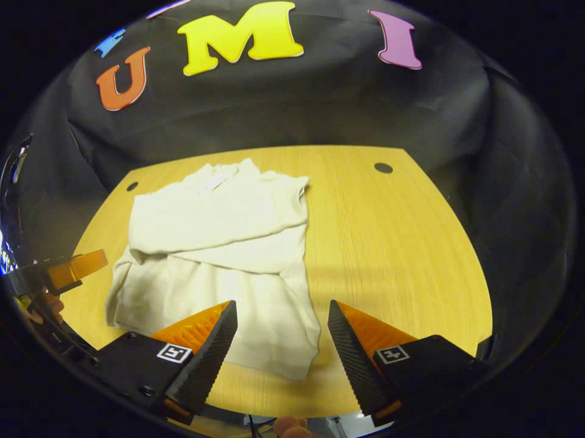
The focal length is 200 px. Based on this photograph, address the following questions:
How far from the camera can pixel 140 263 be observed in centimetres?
31.2

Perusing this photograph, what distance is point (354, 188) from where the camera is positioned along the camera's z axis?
45.3cm

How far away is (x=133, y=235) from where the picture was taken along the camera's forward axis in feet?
1.074

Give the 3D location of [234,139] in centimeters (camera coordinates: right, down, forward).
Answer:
(-19.3, -30.9, 59.6)

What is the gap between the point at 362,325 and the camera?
0.101 metres

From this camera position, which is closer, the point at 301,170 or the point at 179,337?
the point at 179,337

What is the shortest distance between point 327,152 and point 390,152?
0.230m

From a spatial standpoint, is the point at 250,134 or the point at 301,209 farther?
the point at 250,134

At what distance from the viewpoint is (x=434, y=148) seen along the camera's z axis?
1.790 ft

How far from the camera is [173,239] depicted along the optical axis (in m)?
0.344

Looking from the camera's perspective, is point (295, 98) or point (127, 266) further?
point (295, 98)

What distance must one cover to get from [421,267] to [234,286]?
324mm

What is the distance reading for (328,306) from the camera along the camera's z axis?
0.842 ft

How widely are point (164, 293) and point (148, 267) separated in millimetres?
85

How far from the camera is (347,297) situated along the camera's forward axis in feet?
0.870

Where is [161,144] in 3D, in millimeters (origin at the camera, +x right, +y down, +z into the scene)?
(-499, -334, 579)

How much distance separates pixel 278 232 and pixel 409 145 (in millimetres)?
596

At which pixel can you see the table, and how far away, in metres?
[398,255], 0.309 metres
